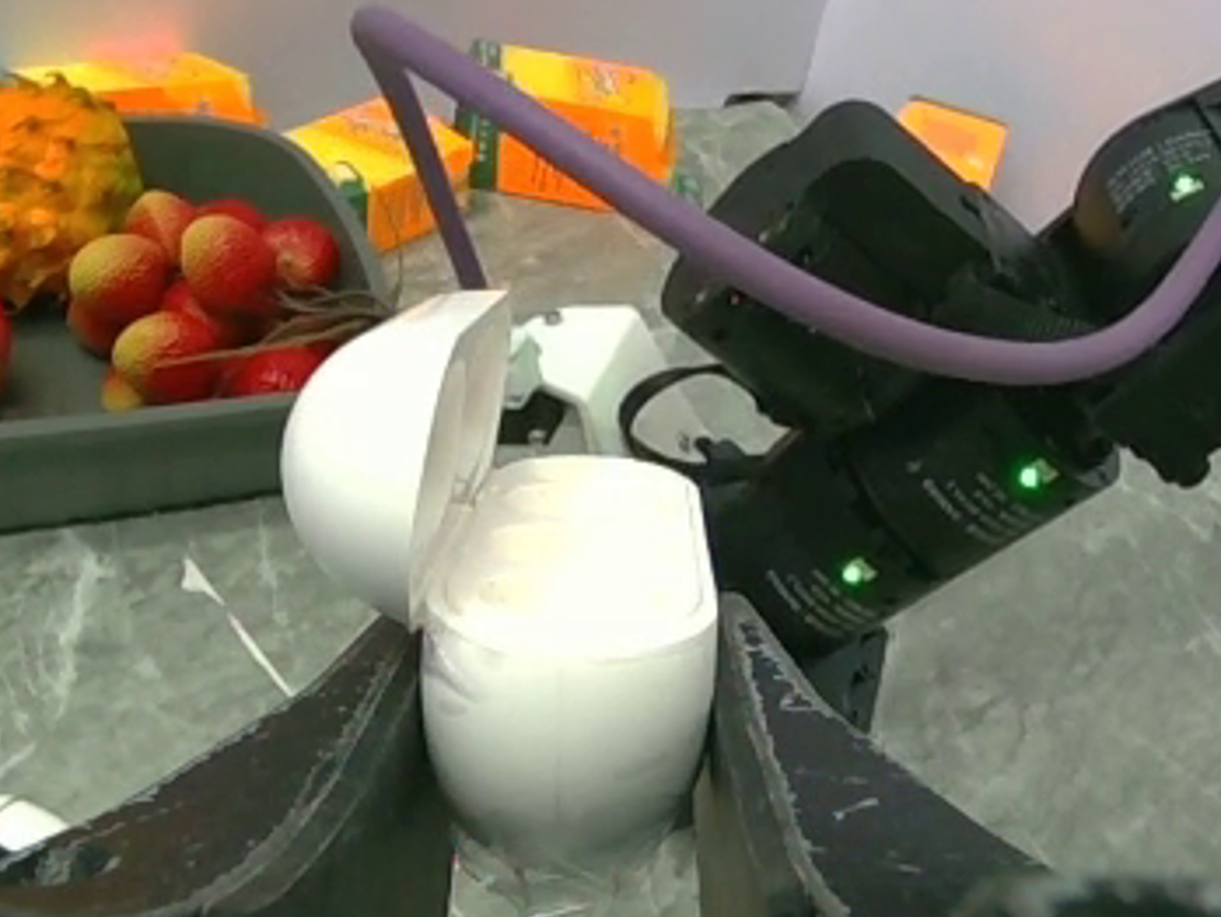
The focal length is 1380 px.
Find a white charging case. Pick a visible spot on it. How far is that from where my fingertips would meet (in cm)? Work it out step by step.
Where the fingertips would meet: pixel (588, 616), depth ≈ 14.9 cm
White charging case: pixel (551, 575), depth ≈ 11.3 cm
Ahead = object depth - fingertip depth = 11.3 - 14.9 = -3.6 cm
Right of the fingertips ≈ -0.2 cm
Down from the fingertips ≈ -0.8 cm
Distance = √(ahead² + right² + down²) = √((-3.6)² + (-0.2)² + (-0.8)²) = 3.7 cm
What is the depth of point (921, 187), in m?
0.319
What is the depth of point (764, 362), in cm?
33.2
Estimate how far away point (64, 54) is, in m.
0.735
